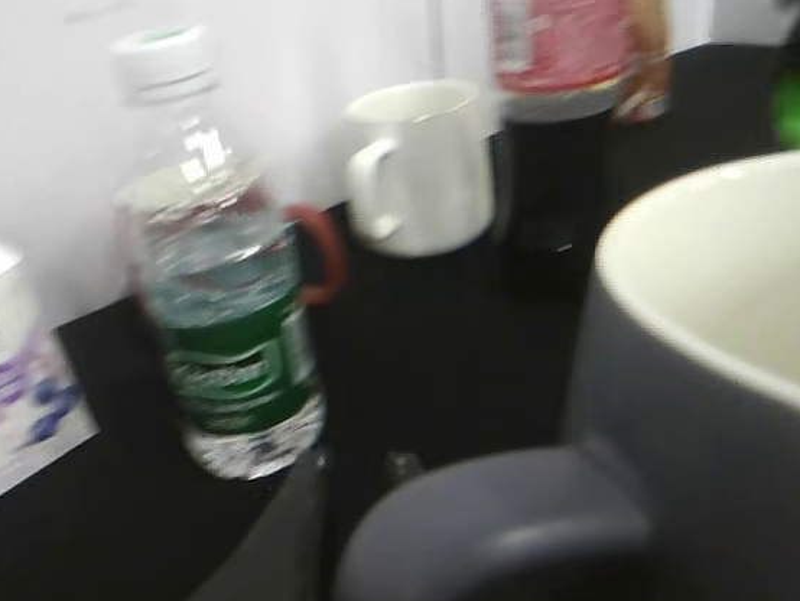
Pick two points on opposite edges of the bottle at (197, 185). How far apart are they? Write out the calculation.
Real span ~ 17.1 cm
Edge pixels: (161, 31), (266, 473)
Span in the image = sqrt((266 - 161)**2 + (473 - 31)**2) = 454 px
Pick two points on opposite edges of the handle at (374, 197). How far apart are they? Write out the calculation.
Real span ~ 5.7 cm
Edge pixels: (372, 144), (376, 240)
Span in the image = sqrt((376 - 372)**2 + (240 - 144)**2) = 96 px
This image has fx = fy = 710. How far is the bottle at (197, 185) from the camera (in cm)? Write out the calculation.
Distance = focal length * real span / span in the image = 710 * 17.1 / 454 = 26.7 cm
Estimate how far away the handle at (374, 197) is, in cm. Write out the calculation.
Distance = focal length * real span / span in the image = 710 * 5.7 / 96 = 42.2 cm
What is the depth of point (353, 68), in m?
0.518
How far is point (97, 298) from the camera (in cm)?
44.8
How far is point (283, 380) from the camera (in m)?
0.278
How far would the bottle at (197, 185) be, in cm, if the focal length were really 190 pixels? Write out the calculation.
Distance = focal length * real span / span in the image = 190 * 17.1 / 454 = 7.2 cm
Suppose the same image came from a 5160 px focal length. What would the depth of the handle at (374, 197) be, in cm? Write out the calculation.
Distance = focal length * real span / span in the image = 5160 * 5.7 / 96 = 306.4 cm
